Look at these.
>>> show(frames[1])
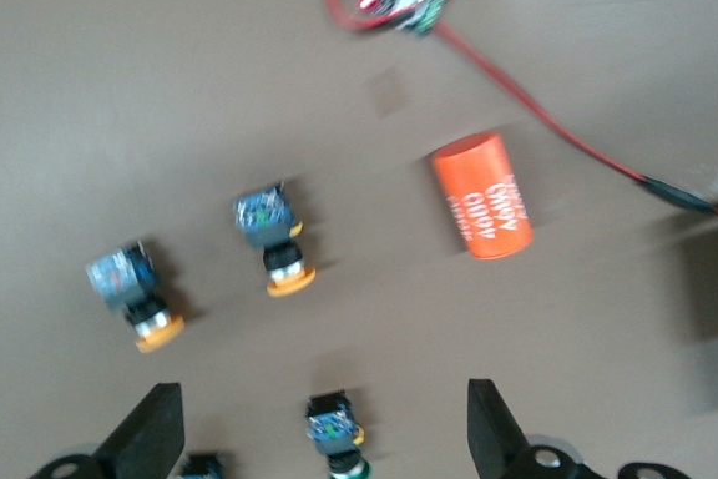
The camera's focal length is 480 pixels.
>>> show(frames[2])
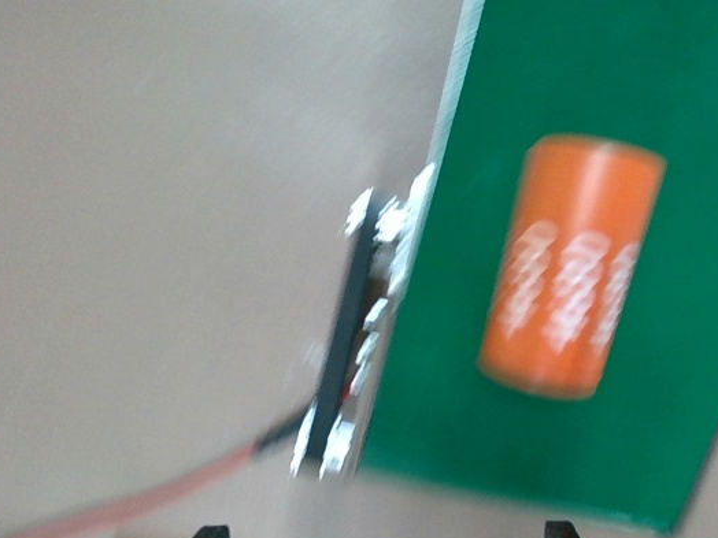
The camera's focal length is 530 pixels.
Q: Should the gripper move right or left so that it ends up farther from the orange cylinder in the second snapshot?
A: Left
